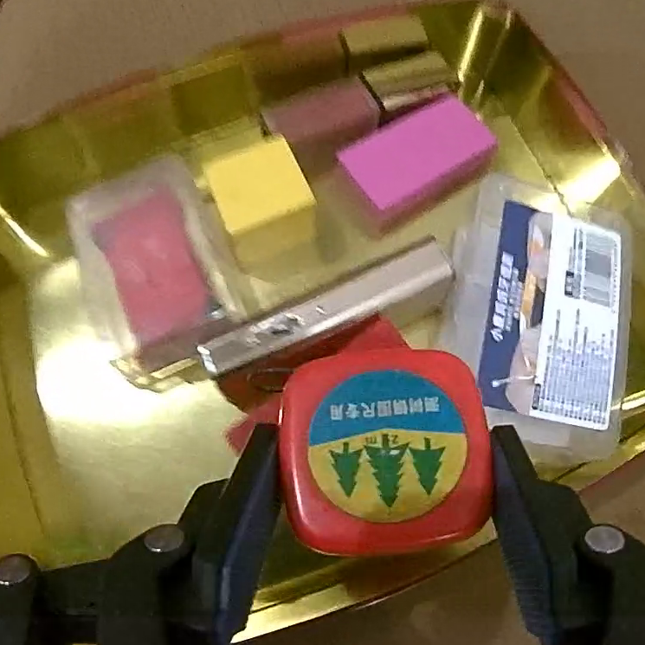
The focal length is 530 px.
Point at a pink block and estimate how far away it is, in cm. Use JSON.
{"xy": [399, 170], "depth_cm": 20.9}
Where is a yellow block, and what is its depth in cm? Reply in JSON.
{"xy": [260, 190], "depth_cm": 18.6}
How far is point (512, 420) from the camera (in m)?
0.168
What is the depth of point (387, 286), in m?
0.172
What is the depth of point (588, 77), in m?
0.292
